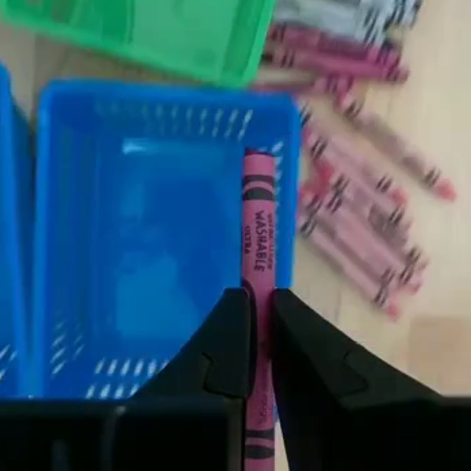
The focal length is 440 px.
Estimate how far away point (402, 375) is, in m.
0.065
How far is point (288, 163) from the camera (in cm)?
19.7
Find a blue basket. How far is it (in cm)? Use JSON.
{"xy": [144, 144], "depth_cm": 24.1}
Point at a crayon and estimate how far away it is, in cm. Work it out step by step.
Pixel: (363, 118)
Opposite edges: (338, 96), (454, 199)
Apparent size = √((454 - 338)² + (199 - 96)²) = 155 px
Real size ≈ 9.3 cm
Depth = focal length × real size / apparent size = 440 × 9.3 / 155 = 26.4 cm
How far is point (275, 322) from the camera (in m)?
0.094
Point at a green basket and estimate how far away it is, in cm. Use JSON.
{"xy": [188, 29], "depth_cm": 23.9}
